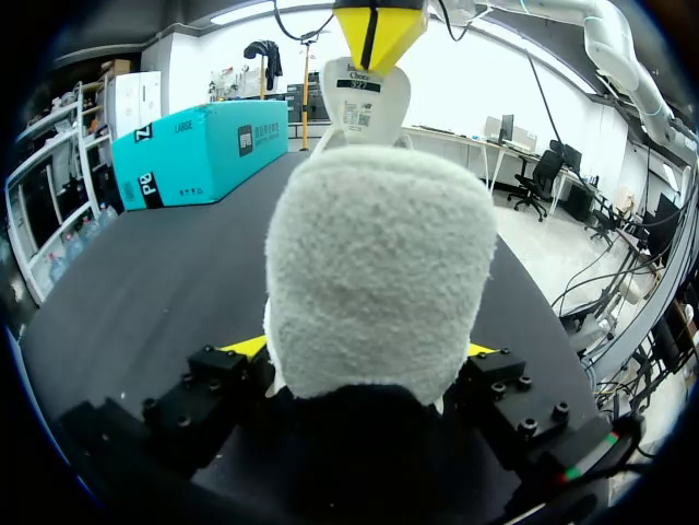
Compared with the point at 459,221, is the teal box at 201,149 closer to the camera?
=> Nope.
